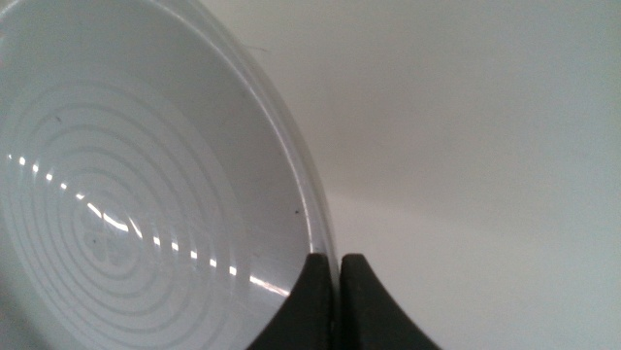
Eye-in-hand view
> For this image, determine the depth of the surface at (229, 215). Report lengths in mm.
144 millimeters.
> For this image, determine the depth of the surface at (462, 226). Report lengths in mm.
216 millimeters.
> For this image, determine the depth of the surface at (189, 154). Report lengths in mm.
142 millimeters.
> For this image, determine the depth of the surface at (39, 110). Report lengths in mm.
153 millimeters.
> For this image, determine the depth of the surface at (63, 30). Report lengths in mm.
141 millimeters.
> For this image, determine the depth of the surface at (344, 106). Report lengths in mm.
225 millimeters.
